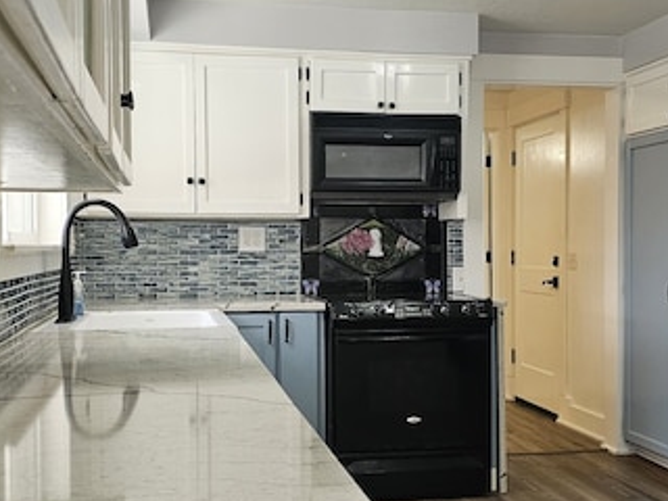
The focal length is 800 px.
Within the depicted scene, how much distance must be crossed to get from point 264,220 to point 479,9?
142 cm

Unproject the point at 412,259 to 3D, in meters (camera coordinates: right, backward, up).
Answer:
(0.40, -4.04, -0.05)

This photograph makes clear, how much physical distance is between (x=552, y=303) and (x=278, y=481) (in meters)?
4.57

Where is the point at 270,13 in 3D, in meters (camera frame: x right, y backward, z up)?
(-0.29, -3.70, 1.08)

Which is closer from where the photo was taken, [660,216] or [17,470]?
[17,470]

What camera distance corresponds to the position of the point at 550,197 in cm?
505

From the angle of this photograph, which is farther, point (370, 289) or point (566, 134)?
point (566, 134)

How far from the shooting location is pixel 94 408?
1.13m

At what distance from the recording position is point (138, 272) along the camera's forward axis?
12.7 feet

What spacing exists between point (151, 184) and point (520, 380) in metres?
3.17

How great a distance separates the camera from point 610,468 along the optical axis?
13.0 ft

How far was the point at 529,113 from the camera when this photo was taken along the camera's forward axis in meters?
5.34

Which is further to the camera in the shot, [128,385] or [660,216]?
[660,216]

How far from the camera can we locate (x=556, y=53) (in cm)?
421

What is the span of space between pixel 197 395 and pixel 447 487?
2508 mm

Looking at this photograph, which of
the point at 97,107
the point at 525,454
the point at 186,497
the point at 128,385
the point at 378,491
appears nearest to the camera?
the point at 186,497

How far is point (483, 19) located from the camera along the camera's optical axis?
3.95 m

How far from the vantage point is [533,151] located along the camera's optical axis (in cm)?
530

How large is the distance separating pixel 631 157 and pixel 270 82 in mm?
1928

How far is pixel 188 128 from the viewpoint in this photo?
11.9 ft

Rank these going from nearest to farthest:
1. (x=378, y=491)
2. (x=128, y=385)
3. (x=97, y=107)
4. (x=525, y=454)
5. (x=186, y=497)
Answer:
(x=186, y=497), (x=97, y=107), (x=128, y=385), (x=378, y=491), (x=525, y=454)

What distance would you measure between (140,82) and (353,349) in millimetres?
1508

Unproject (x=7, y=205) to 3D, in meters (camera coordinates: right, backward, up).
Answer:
(-0.92, -2.27, 0.13)
